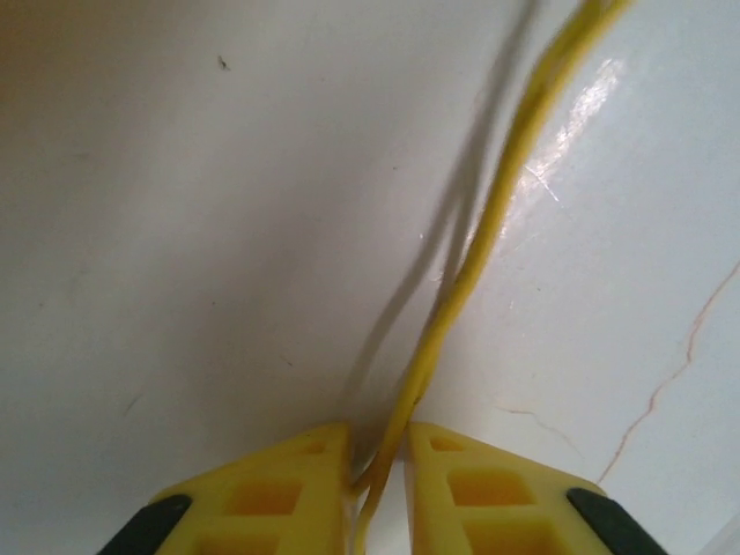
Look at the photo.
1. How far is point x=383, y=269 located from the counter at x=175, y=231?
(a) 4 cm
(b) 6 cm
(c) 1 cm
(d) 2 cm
(a)
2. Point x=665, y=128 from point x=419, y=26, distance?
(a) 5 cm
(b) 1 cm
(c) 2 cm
(a)
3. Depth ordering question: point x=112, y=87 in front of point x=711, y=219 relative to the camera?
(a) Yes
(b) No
(a)
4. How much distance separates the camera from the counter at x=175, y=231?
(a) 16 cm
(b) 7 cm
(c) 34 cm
(b)
